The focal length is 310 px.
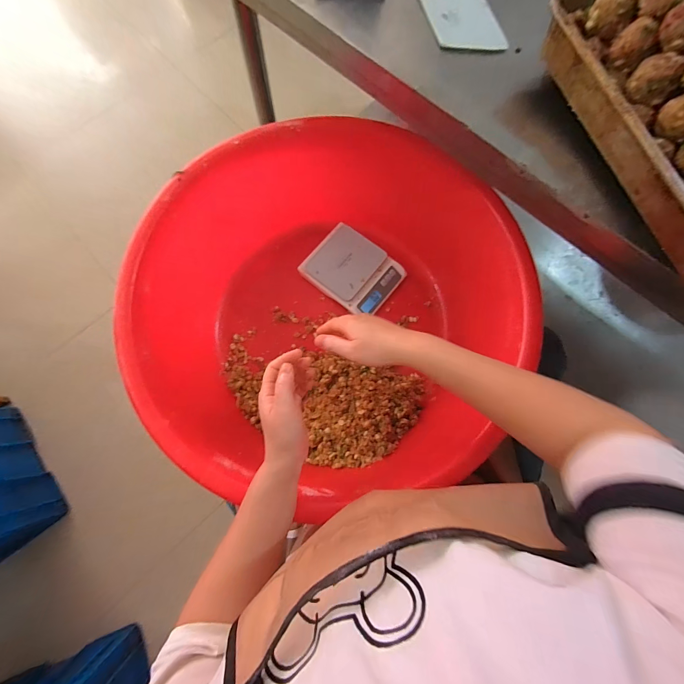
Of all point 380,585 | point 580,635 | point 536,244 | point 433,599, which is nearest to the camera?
point 580,635

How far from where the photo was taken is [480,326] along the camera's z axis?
0.553m

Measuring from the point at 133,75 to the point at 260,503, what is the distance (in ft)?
6.282

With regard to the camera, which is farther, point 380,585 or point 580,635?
point 380,585

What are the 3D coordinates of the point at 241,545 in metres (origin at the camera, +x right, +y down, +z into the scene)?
(-0.112, 0.225, 0.340)

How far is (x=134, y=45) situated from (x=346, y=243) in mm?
1746

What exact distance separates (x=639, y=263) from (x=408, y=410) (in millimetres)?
368

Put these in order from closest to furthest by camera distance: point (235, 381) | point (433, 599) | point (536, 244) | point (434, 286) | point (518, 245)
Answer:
point (433, 599) < point (518, 245) < point (235, 381) < point (434, 286) < point (536, 244)

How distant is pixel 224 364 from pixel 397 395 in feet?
1.140

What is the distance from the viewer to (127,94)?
51.61 inches

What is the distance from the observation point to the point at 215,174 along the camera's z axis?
1.731 ft

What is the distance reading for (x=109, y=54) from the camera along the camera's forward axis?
4.618 feet

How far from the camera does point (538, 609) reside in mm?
166

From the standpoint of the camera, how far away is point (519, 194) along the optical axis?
0.402m

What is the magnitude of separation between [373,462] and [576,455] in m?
0.278

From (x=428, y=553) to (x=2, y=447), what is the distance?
1.230m

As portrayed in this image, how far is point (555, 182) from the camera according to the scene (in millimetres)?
361

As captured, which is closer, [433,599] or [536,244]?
[433,599]

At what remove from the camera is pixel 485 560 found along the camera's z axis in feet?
0.649

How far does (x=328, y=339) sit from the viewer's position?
0.408 m

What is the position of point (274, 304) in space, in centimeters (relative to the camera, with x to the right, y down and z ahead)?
(-14.4, -8.1, 65.3)

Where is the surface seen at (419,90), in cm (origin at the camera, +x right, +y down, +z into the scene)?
(9.6, -31.5, 38.6)

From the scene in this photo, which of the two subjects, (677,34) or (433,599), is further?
(677,34)
